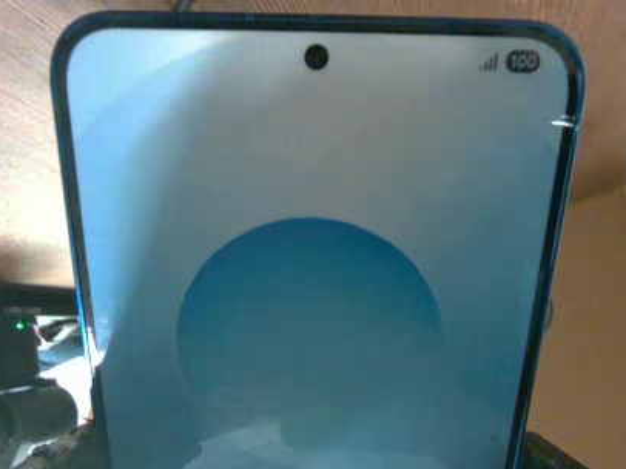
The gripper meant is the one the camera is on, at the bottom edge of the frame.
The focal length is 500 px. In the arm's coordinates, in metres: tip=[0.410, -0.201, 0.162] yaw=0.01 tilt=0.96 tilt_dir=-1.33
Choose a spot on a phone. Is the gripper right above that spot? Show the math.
Phone: pixel (315, 161)
Where the gripper would land: (313, 455)
Error right in the picture ≈ 0.014 m
Error up in the picture ≈ 0.031 m
Picture right, in the arm's axes = (cos(yaw), sin(yaw)) = (cos(0.01), sin(0.01)) = (1.000, 0.010)
Picture up, in the arm's axes = (-sin(yaw), cos(yaw)) = (-0.010, 1.000)
Move = error right * picture right + error up * picture up = 0.014 * (1.000, 0.010) + 0.031 * (-0.010, 1.000) = (0.014, 0.031) m
New position = tip + move = (0.410, -0.201) + (0.014, 0.031) = (0.424, -0.170) m
Distance to move = sqrt(0.014^2 + 0.031^2) = 0.034 m
Lined up (within 0.02 m)? 0.034 >= 0.02, so no
